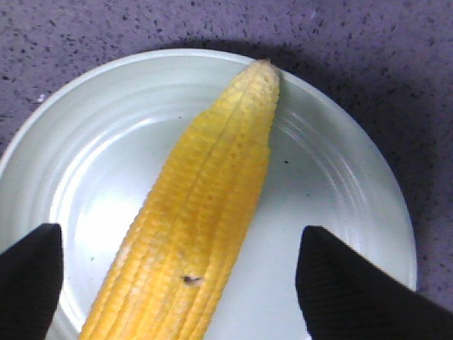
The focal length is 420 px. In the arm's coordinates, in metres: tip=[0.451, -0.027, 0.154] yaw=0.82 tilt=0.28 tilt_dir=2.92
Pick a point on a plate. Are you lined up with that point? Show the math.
Plate: pixel (84, 156)
Spot straight below the gripper: (197, 217)
Error right in the image ~ -0.061 m
Error up in the image ~ 0.016 m
Image right, in the arm's axes = (cos(yaw), sin(yaw)) = (cos(0.82), sin(0.82)) = (0.682, 0.731)
Image up, in the arm's axes = (-sin(yaw), cos(yaw)) = (-0.731, 0.682)
Move = error right * image right + error up * image up = -0.061 * (0.682, 0.731) + 0.016 * (-0.731, 0.682) = (-0.053, -0.034) m
Goal = tip + move = (0.451, -0.027) + (-0.053, -0.034) = (0.398, -0.061) m
Length of the move = sqrt((-0.053)**2 + (-0.034)**2) = 0.063 m
Lined up (within 0.02 m)? 0.063 >= 0.02, so no
